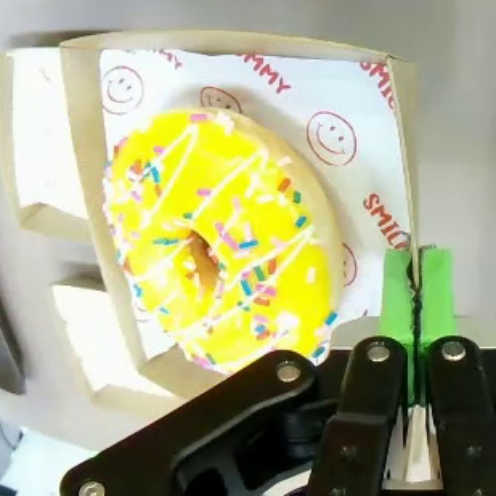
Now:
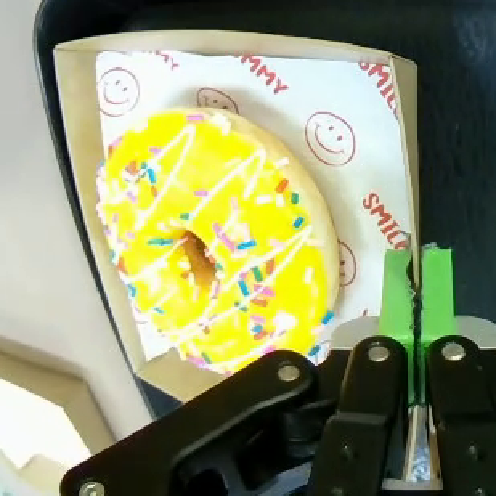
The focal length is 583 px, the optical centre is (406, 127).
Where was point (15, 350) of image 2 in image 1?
hidden
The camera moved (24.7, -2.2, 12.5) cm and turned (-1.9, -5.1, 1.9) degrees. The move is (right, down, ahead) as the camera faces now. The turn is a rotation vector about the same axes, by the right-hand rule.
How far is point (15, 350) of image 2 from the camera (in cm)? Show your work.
Same point in image 1: hidden, so can't triangulate
Depth by eye ≈ 30.0 cm
